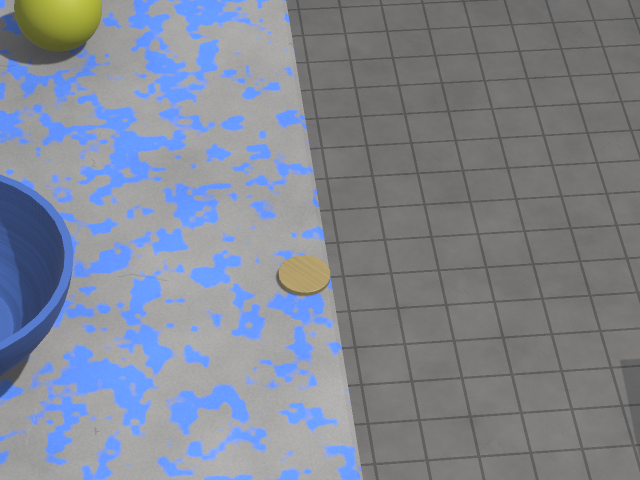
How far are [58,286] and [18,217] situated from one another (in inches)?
1.96

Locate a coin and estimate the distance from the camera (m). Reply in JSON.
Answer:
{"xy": [304, 275], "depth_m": 0.714}

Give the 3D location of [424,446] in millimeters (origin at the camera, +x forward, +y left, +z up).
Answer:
(1727, -92, -181)

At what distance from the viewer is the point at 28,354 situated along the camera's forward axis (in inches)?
25.97

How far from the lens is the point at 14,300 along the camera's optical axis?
2.285ft

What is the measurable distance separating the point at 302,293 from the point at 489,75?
1411 millimetres

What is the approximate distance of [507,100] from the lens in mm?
2065

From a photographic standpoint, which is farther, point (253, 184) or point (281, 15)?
point (281, 15)

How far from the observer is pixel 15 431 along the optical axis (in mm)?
661

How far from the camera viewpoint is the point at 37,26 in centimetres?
78.4

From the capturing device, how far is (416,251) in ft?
6.24

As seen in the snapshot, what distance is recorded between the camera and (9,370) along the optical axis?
25.98 inches

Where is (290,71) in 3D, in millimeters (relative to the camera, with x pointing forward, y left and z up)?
(800, 12, 69)

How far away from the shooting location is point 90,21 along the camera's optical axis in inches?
31.08

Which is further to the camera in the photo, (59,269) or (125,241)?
(125,241)

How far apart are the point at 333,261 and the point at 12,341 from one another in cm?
125.4

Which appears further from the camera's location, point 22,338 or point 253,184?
point 253,184
